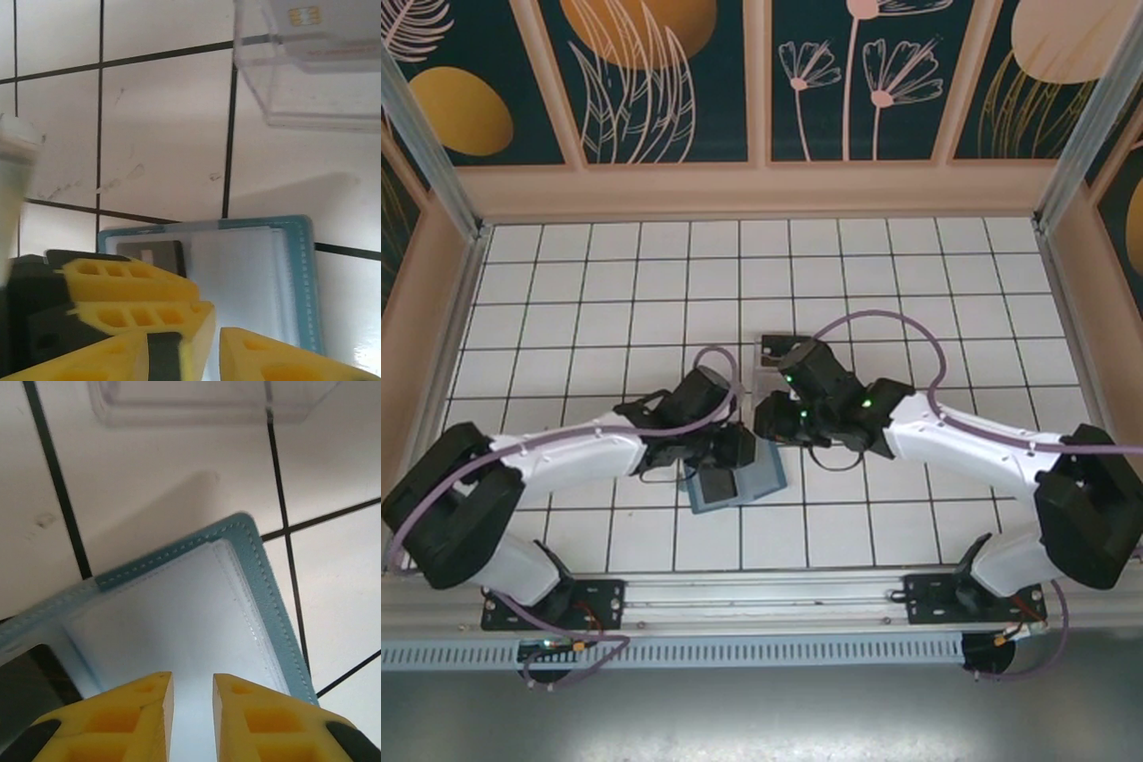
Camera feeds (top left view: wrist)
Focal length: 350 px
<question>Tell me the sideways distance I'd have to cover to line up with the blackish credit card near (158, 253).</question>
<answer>0.5 in left</answer>
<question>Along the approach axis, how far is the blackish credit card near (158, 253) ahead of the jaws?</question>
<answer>approximately 4.5 in</answer>
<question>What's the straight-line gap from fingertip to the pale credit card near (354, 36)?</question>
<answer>approximately 5.8 in</answer>
